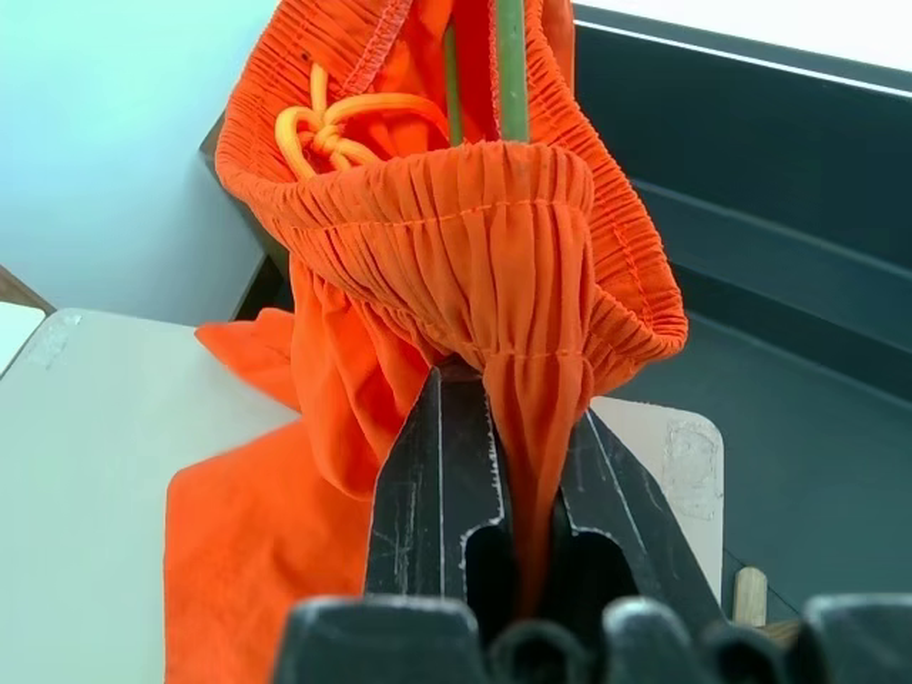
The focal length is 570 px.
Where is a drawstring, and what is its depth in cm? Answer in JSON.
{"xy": [324, 121], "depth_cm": 11.2}
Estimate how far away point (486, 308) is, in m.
0.064
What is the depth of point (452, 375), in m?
0.073
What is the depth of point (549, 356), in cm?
6.3
